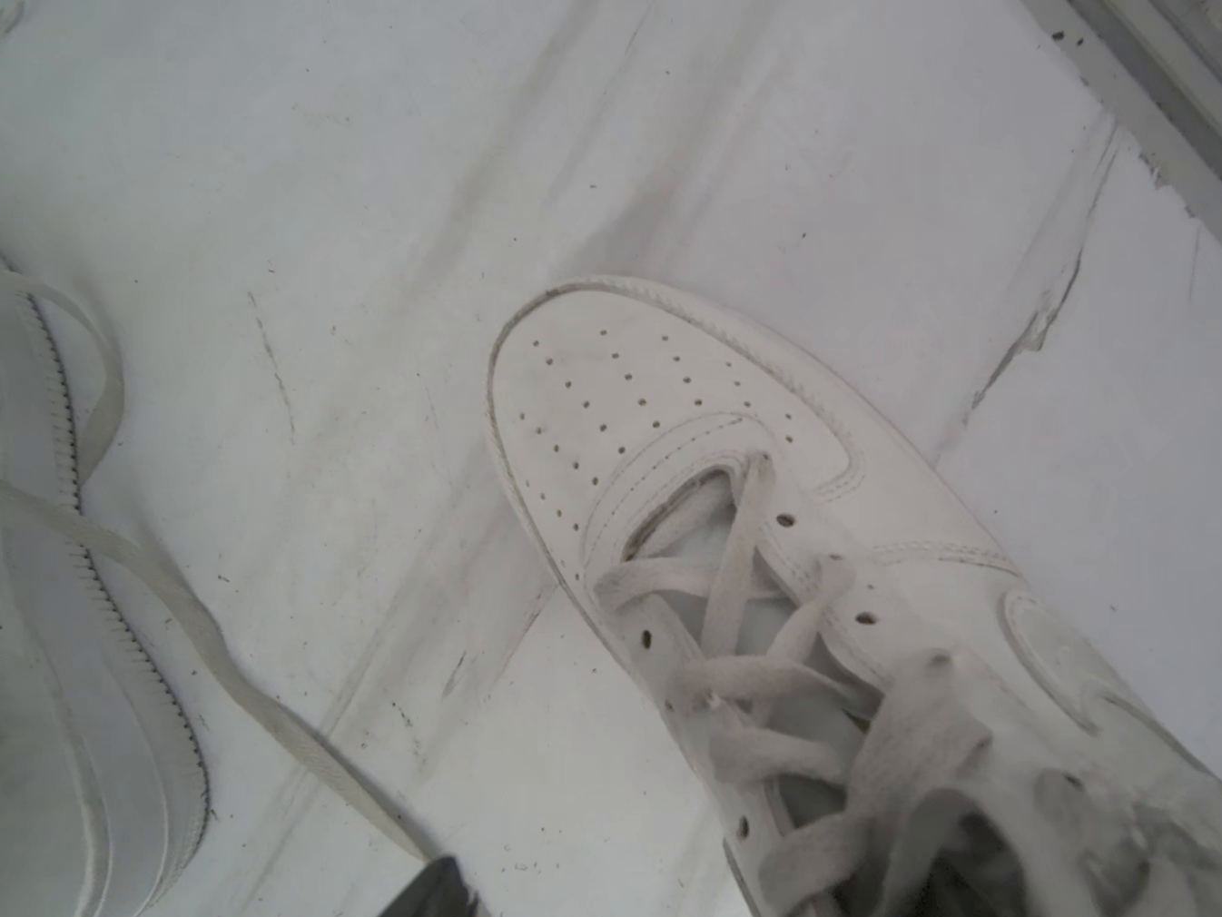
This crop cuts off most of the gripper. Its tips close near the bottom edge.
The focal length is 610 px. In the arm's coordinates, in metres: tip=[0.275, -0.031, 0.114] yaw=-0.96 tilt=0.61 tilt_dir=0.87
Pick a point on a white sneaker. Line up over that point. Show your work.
White sneaker: pixel (31, 814)
Spot straight below the gripper: (747, 756)
Gap right in the picture ≈ -0.231 m
Gap up in the picture ≈ -0.020 m
Picture right, in the arm's axes = (cos(yaw), sin(yaw)) = (cos(-0.96), sin(-0.96)) = (0.574, -0.819)
Picture up, in the arm's axes = (-sin(yaw), cos(yaw)) = (0.819, 0.574)
Move = gap right × picture right + gap up × picture up = -0.231 × (0.574, -0.819) + (-0.020) × (0.819, 0.574) = (-0.149, 0.178) m
New position = tip + move = (0.275, -0.031) + (-0.149, 0.178) = (0.126, 0.147) m
Length of the move = √((-0.149)² + 0.178²) = 0.232 m
Lined up before the move (within 0.02 m)? 0.232 ≥ 0.02, so no
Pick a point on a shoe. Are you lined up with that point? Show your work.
Shoe: pixel (744, 505)
Spot straight below the gripper: (747, 756)
Gap right in the picture ≈ 0.006 m
Gap up in the picture ≈ 0.062 m
Picture right, in the arm's axes = (cos(yaw), sin(yaw)) = (cos(-0.96), sin(-0.96)) = (0.574, -0.819)
Picture up, in the arm's axes = (-sin(yaw), cos(yaw)) = (0.819, 0.574)
Move = gap right × picture right + gap up × picture up = 0.006 × (0.574, -0.819) + 0.062 × (0.819, 0.574) = (0.054, 0.031) m
New position = tip + move = (0.275, -0.031) + (0.054, 0.031) = (0.329, 0.000) m
Length of the move = √(0.054² + 0.031²) = 0.062 m
Lined up (within 0.02 m)? 0.062 ≥ 0.02, so no
